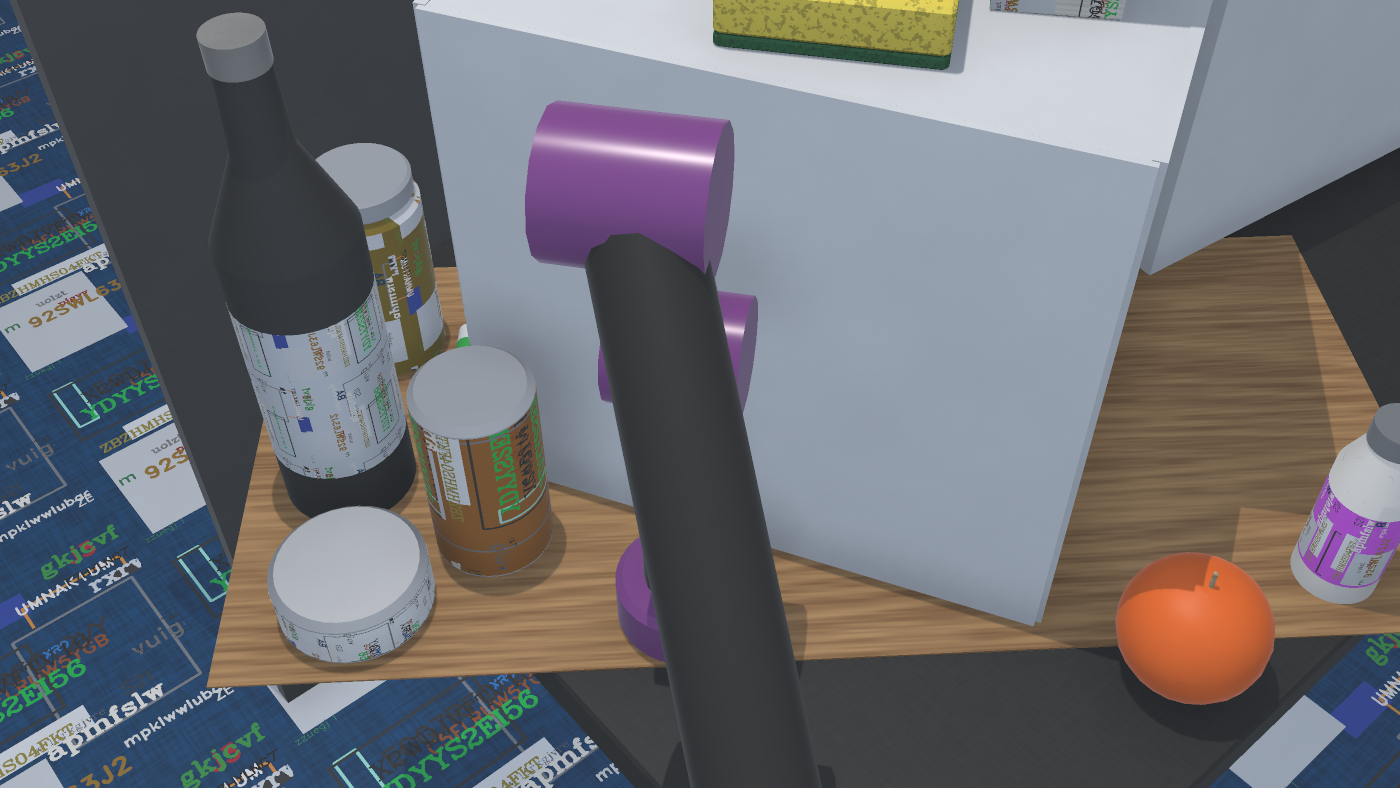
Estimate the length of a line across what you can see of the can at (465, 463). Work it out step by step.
True size ≈ 6.4 cm
Endpoints: (421, 471), (543, 451)
Apparent size = √((543 - 421)² + (471 - 451)²) = 124 px
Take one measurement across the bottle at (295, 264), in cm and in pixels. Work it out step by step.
True size ≈ 7.3 cm
Endpoints: (219, 281), (367, 248)
Apparent size = √((367 - 219)² + (281 - 248)²) = 152 px
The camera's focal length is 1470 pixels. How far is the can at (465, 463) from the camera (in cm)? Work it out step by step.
Distance = focal length · true size / apparent size = 1470 · 6.4 / 124 = 75.9 cm
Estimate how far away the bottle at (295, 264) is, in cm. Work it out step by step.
Distance = focal length · true size / apparent size = 1470 · 7.3 / 152 = 70.6 cm
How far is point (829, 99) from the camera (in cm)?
60.3
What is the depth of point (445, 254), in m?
1.007
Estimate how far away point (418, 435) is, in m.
0.744
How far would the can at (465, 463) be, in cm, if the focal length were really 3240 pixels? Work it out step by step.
Distance = focal length · true size / apparent size = 3240 · 6.4 / 124 = 167.2 cm
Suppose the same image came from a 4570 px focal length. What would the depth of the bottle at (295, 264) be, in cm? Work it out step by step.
Distance = focal length · true size / apparent size = 4570 · 7.3 / 152 = 219.5 cm
